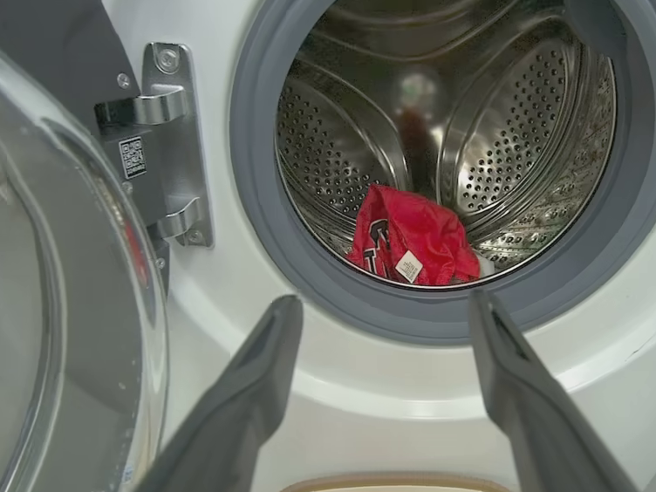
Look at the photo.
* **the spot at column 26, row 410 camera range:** 0.211 m.
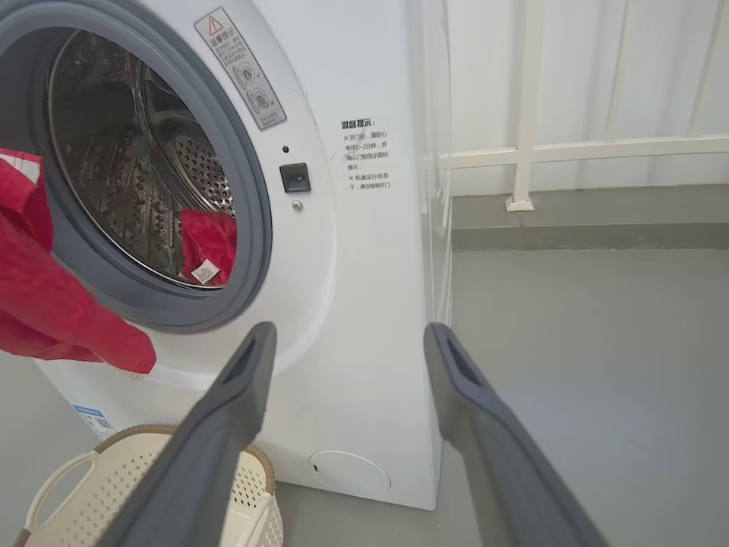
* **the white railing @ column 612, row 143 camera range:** 0.899 m.
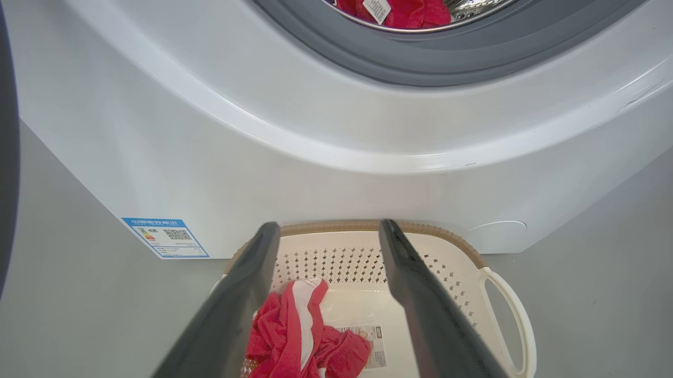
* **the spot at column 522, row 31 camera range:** 0.186 m.
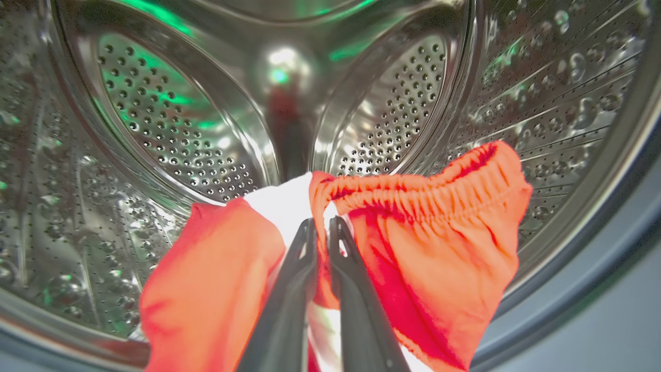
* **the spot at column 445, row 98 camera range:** 0.309 m.
